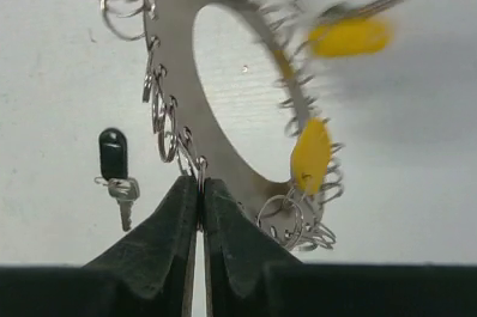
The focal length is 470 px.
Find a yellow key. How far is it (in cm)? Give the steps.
Pixel: (346, 37)
Edge pixels: (311, 42), (392, 32)
Size in pixels = √((392 − 311)² + (42 − 32)²) = 82 px
Actual size ≈ 4.8 cm
Depth = focal length × actual size / size in pixels = 470 × 4.8 / 82 = 27.5 cm
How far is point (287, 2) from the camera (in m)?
0.29
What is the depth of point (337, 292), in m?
0.03
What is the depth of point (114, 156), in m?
0.37
